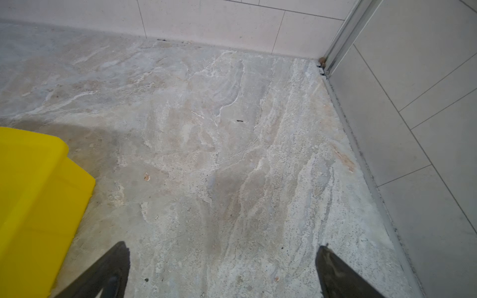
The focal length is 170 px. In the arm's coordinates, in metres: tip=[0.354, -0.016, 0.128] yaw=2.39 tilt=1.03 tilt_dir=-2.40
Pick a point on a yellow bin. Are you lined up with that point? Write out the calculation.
Yellow bin: at (47, 186)
Where the gripper would land if lowered straight down: (217, 260)
Offset right in the picture ≈ -0.162 m
Offset up in the picture ≈ 0.054 m
Picture right, in the arm's axes = (cos(yaw), sin(yaw)) = (cos(2.39), sin(2.39)) = (-0.731, 0.683)
Picture up, in the arm's axes = (-sin(yaw), cos(yaw)) = (-0.683, -0.731)
Move = offset right * picture right + offset up * picture up = -0.162 * (-0.731, 0.683) + 0.054 * (-0.683, -0.731) = (0.082, -0.150) m
New position = tip + move = (0.354, -0.016) + (0.082, -0.150) = (0.436, -0.166) m
Length of the move = sqrt(0.082^2 + (-0.150)^2) = 0.171 m
Lined up (within 0.02 m)? 0.171 >= 0.02, so no
